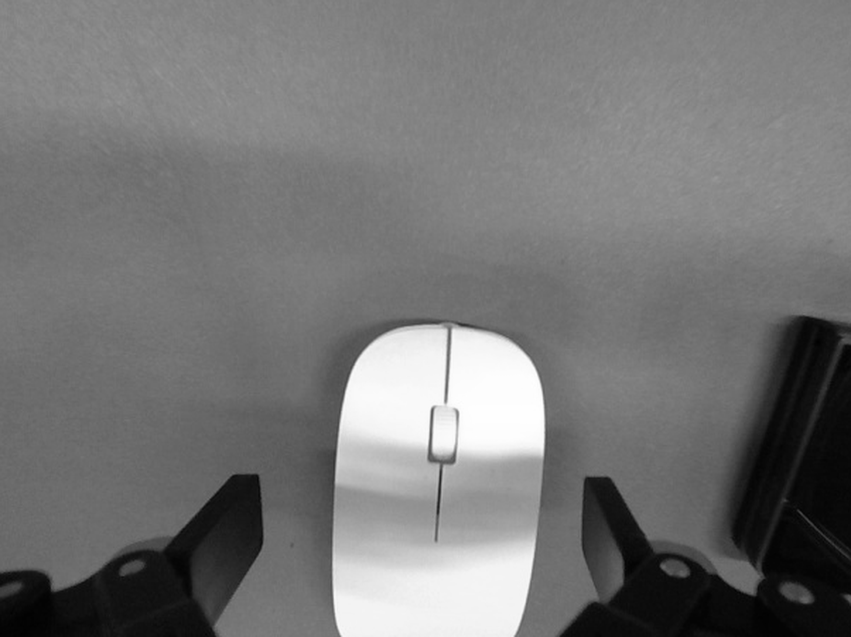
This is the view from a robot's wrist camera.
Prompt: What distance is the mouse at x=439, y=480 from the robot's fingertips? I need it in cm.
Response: 3.0 cm.

